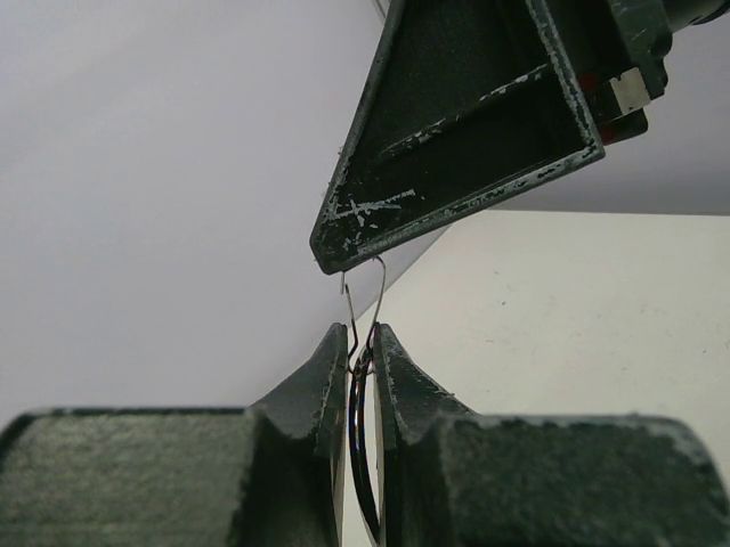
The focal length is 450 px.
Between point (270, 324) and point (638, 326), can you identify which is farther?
point (270, 324)

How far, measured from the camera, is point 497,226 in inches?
32.88

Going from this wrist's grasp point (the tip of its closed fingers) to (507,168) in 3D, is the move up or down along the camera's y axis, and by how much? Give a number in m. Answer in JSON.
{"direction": "up", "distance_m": 0.047}

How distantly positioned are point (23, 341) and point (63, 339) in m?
0.04

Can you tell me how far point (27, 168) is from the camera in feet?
1.85

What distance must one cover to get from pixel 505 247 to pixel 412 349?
0.805 feet

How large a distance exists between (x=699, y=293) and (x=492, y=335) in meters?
0.24

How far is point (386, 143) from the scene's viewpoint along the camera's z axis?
0.403ft

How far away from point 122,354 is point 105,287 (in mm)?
104

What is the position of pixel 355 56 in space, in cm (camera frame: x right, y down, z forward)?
(-1.8, -39.3, 78.8)

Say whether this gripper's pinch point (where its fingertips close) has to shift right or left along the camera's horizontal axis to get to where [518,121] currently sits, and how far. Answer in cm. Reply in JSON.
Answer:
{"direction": "right", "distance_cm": 4.0}

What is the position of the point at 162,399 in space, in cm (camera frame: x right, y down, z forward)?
(-31.8, 19.1, 69.7)

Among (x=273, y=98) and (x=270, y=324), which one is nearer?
(x=273, y=98)

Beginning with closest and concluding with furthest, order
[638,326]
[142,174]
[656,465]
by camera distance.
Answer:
[656,465] → [638,326] → [142,174]

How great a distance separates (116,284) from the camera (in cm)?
64.0

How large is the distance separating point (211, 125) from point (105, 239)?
228 mm

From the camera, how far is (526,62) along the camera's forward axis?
112mm

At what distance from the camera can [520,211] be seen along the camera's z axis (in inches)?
32.87

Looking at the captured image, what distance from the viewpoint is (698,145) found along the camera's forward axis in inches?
23.42

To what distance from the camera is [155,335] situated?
26.71 inches

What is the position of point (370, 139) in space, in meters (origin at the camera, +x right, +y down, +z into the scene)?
(0.001, -0.038, 0.123)

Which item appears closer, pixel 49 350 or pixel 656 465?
pixel 656 465

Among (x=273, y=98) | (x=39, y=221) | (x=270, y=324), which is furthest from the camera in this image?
(x=270, y=324)

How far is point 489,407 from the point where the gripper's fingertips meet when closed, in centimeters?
43.4

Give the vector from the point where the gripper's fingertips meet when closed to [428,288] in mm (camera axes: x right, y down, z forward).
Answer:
(111, 1, 646)

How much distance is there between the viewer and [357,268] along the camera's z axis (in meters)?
0.86

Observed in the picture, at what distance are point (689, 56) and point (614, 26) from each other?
23.00 inches
